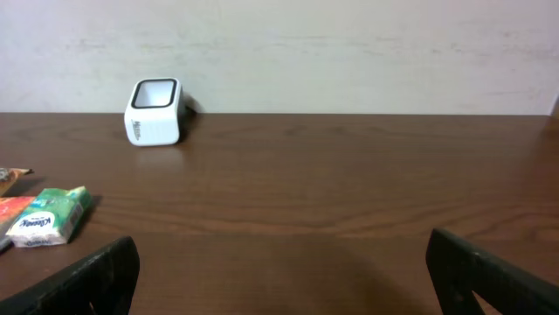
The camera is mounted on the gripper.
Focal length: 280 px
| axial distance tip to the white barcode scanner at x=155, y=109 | 0.386 m |
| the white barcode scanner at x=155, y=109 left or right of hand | left |
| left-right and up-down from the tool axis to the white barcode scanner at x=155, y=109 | left 0.204 m; down 0.054 m |
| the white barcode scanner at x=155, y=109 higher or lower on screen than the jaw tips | higher |
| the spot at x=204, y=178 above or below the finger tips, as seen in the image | above |
